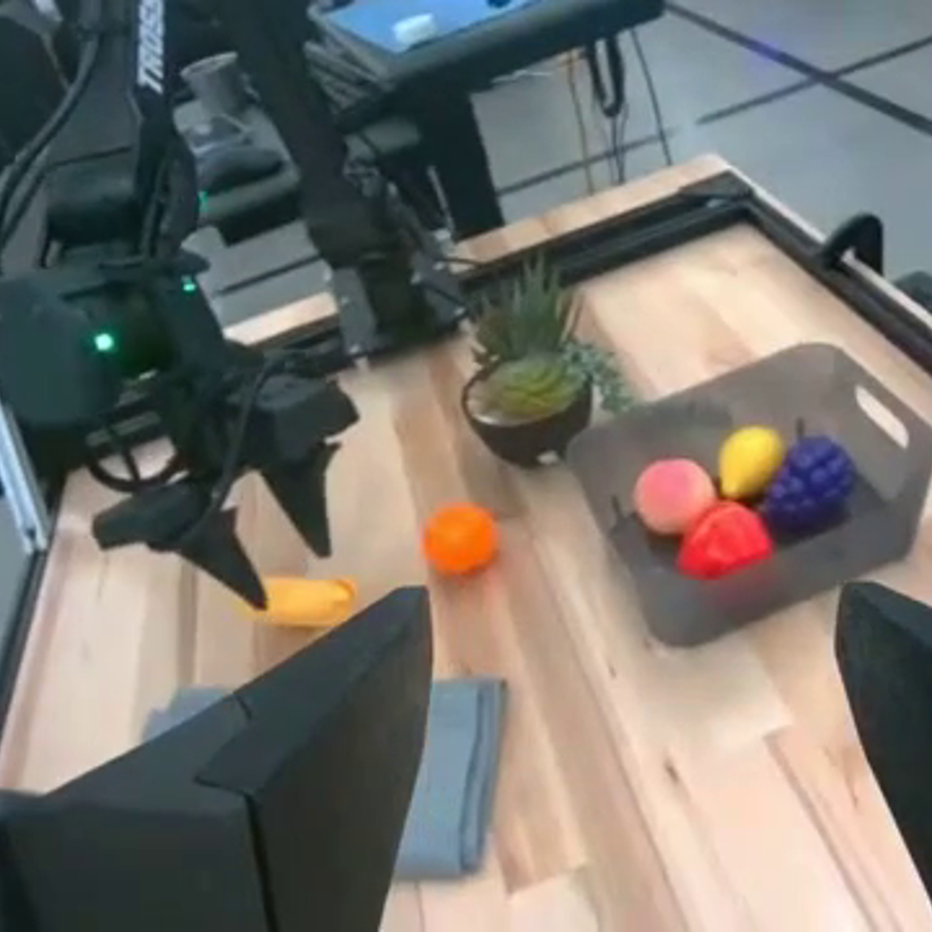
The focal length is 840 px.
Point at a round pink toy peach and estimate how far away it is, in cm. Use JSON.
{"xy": [671, 488], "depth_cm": 54.6}
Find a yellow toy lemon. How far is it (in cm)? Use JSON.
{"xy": [752, 451], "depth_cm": 55.7}
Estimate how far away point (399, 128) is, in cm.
113.0
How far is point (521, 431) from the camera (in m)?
0.61
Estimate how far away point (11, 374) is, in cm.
43.8
